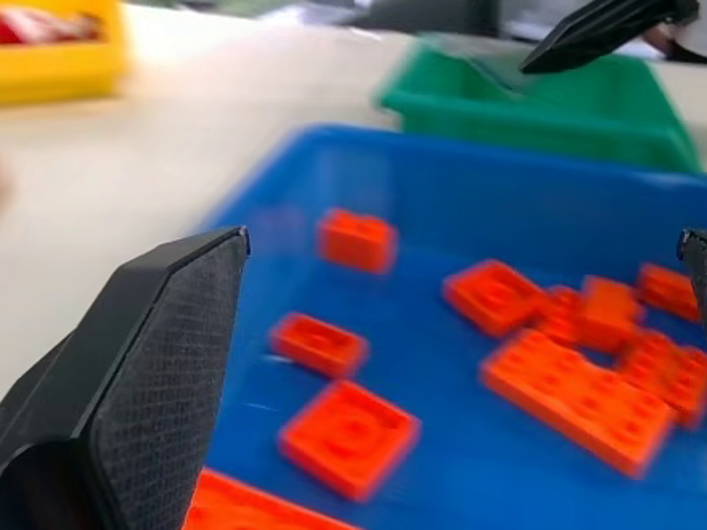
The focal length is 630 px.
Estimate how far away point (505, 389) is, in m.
0.228
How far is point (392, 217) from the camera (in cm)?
30.5
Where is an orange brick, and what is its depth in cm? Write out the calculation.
Position in the image: (351, 437)
Opposite edges: (306, 408), (394, 467)
Size in the image = sqrt((394 - 306)**2 + (467 - 408)**2) = 106 px
True size ~ 3.5 cm
Distance = focal length * true size / size in the image = 630 * 3.5 / 106 = 20.8 cm
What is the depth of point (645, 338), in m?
0.245
